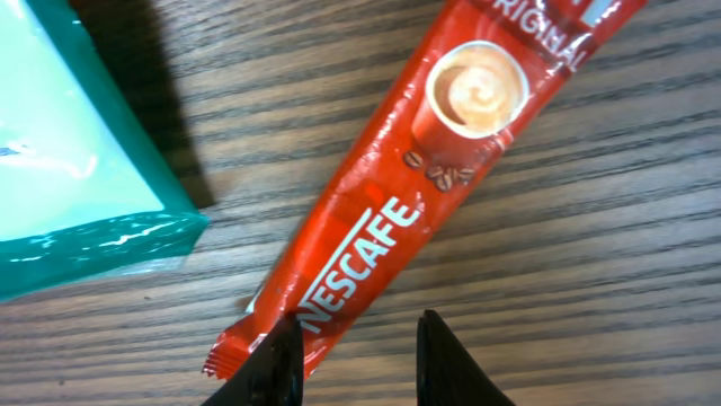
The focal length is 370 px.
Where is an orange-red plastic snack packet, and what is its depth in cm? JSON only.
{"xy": [501, 51], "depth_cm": 6.4}
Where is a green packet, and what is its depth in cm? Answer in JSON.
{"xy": [101, 218], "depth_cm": 8.6}
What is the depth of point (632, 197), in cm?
8.9
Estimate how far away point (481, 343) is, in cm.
11.4
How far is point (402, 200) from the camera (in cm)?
7.7
